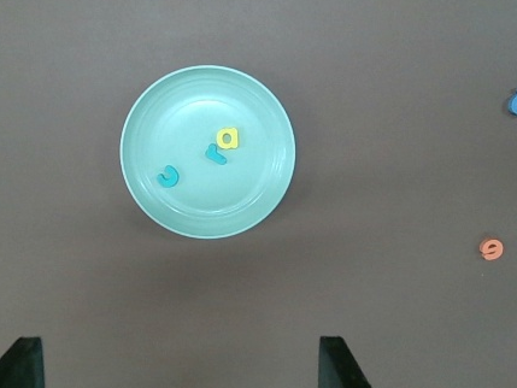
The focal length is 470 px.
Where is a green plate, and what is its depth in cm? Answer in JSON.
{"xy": [175, 122], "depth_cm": 53.9}
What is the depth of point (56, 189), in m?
0.556
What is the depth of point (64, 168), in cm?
55.3
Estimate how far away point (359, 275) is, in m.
0.577
